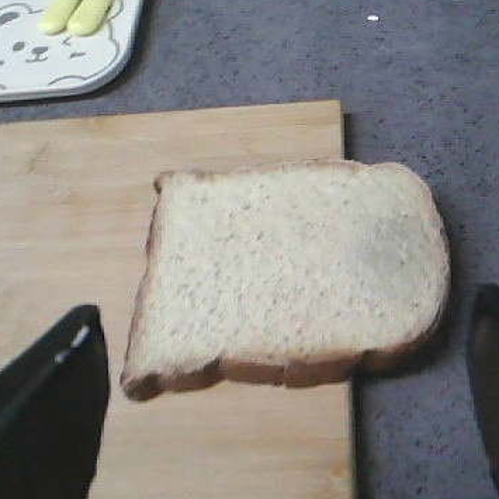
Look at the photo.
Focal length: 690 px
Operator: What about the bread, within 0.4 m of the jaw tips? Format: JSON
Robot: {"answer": true}
